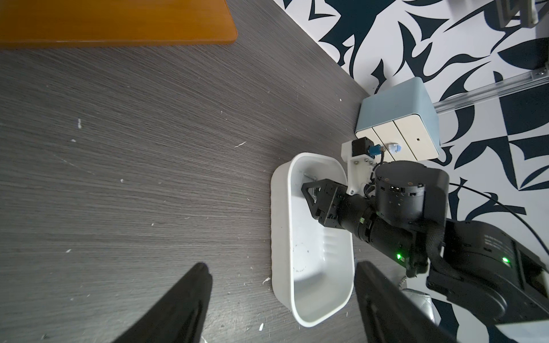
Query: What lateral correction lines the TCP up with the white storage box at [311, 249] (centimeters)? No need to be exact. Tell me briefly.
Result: 7 centimetres right.
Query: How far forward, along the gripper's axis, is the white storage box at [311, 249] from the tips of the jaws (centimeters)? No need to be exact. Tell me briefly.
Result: Close to 21 centimetres.
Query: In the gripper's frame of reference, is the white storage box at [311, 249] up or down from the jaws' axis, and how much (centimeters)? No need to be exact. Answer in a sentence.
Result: It's 22 centimetres down in the gripper's frame.
